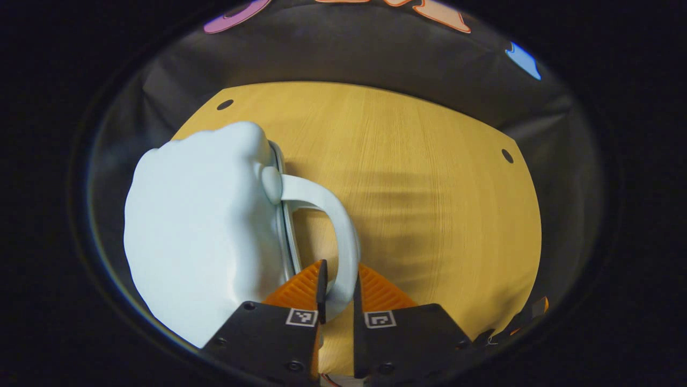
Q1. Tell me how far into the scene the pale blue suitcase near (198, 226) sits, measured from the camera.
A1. 0.119 m

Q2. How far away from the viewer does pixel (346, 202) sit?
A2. 0.264 m

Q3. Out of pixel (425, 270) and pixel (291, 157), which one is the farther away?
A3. Pixel (291, 157)

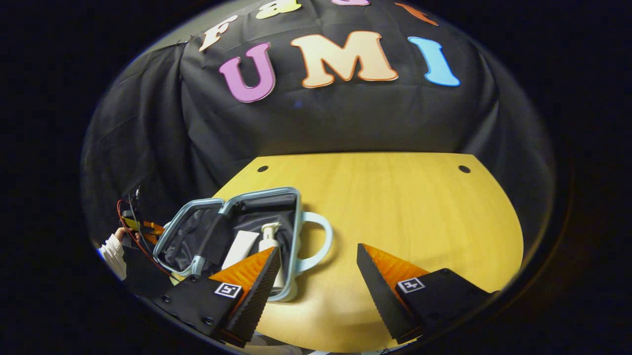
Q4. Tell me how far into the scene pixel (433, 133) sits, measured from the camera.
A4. 0.491 m

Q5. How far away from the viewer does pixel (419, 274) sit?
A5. 0.075 m

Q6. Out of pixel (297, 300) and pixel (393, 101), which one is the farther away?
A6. Pixel (393, 101)

